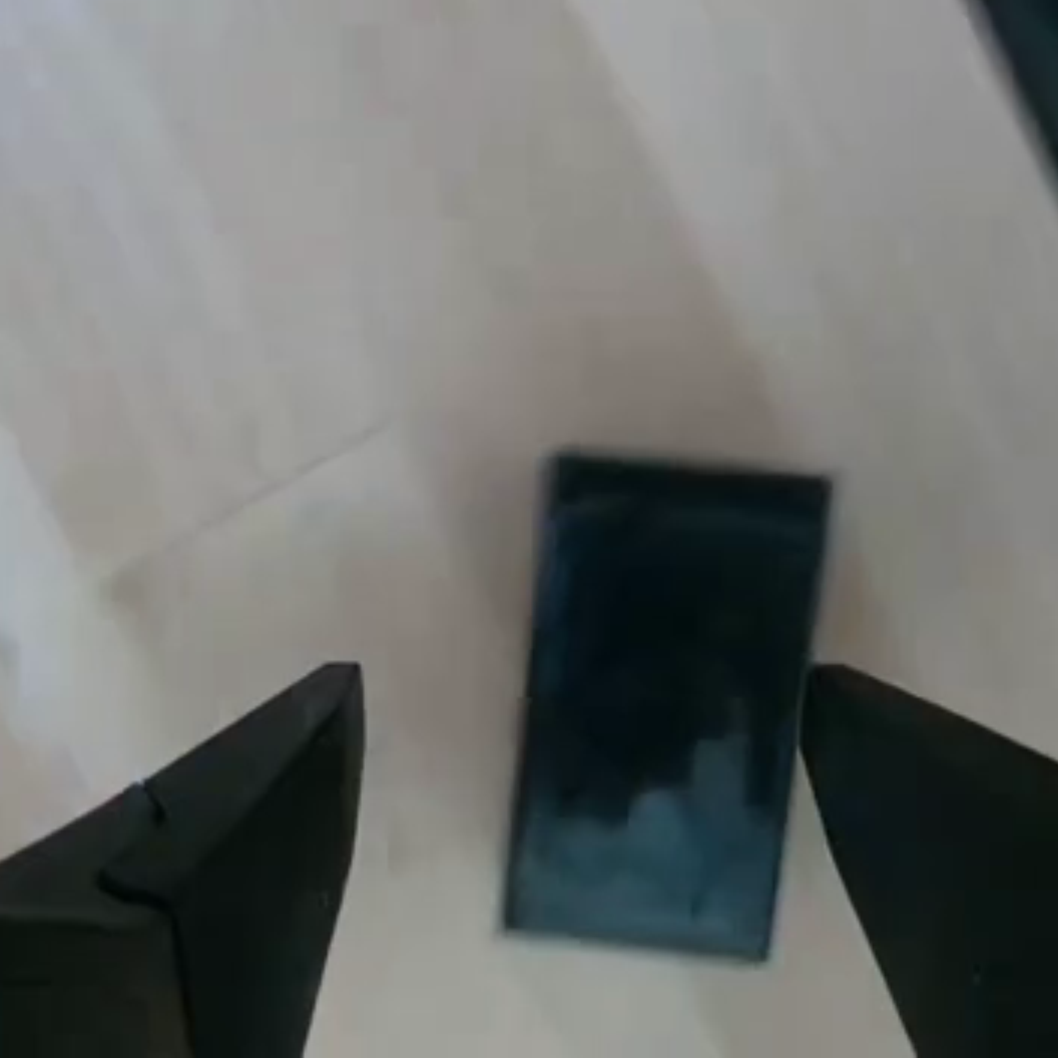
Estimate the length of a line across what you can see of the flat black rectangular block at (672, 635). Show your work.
True size ≈ 5.9 cm
Edges: (640, 944), (690, 468)
Size in pixels = √((690 − 640)² + (944 − 468)²) = 479 px
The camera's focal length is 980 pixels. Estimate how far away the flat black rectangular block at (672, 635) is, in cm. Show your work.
Distance from the camera = focal length × true size ÷ size in pixels = 980 × 5.9 ÷ 479 = 12.1 cm
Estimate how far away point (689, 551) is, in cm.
11.6
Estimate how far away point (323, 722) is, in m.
0.089
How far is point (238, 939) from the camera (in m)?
0.070
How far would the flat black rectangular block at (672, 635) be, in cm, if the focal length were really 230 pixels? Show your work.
Distance from the camera = focal length × true size ÷ size in pixels = 230 × 5.9 ÷ 479 = 2.8 cm
